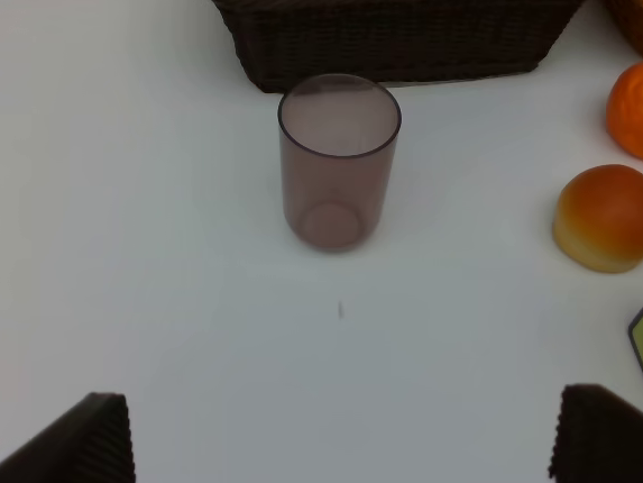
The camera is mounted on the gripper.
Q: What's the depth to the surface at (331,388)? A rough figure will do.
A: ~38cm.
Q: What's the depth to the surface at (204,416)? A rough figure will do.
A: ~36cm.
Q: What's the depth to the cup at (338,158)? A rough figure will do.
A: ~35cm.
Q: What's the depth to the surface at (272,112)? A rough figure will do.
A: ~51cm.
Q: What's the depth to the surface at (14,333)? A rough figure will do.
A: ~39cm.
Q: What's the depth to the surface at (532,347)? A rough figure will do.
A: ~40cm.
